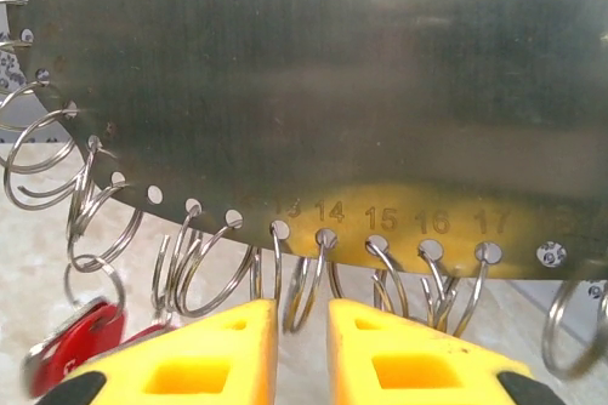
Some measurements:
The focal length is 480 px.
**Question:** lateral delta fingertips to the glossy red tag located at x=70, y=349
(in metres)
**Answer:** left: 0.054 m

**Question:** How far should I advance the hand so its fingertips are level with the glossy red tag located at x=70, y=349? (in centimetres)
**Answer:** 0.9 cm

